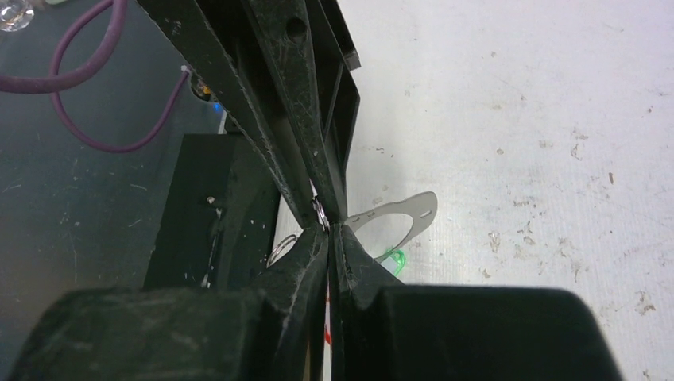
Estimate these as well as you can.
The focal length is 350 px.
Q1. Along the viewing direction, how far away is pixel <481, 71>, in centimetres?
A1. 41.7

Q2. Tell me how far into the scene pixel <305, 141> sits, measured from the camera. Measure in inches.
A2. 5.5

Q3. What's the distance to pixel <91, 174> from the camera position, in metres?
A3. 0.435

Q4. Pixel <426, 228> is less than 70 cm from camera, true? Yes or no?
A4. yes

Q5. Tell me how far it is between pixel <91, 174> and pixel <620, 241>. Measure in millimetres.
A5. 598

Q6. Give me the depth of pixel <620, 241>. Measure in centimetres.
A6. 32.6

